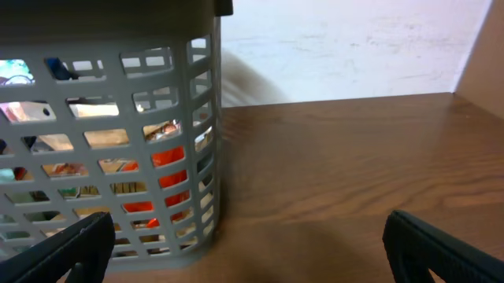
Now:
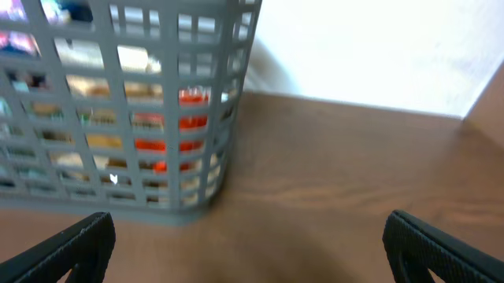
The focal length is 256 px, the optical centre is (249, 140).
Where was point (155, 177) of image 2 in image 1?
[150, 231]
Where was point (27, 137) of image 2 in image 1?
[18, 221]
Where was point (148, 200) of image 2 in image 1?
[149, 252]
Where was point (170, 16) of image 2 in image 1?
[125, 97]
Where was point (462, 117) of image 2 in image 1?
[452, 92]
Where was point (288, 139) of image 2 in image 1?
[281, 151]
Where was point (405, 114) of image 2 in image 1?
[394, 99]
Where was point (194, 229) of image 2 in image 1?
[200, 267]
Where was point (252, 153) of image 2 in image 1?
[247, 174]
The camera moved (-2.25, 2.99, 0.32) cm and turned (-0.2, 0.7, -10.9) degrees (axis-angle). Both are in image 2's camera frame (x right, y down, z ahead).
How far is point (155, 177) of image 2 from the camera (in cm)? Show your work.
In image 1: (150, 231)
Lens distortion: small
Without the rotation = (150, 231) rotated by (0.2, -0.7, 10.9) degrees = (131, 210)
Shift in y = 210 - 177 = 33 px
Pixels from centre = 210 - 140 = 70 px
Depth = (focal length × move down - pixels from centre × move ahead) / shift = (256 × 2.99 - 70 × 0.32) / 33 = (765.44 - 22.4) / 33 = 743.04 / 33 = 22.5 cm
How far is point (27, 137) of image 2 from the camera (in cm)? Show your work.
In image 1: (18, 221)
Lens distortion: small
Without the rotation = (18, 221) rotated by (0.2, -0.7, 10.9) degrees = (1, 175)
Shift in y = 175 - 137 = 38 px
Pixels from centre = 175 - 140 = 35 px
Depth = (focal length × move down - pixels from centre × move ahead) / shift = (256 × 2.99 - 35 × 0.32) / 38 = (765.44 - 11.2) / 38 = 754.24 / 38 = 19.8 cm
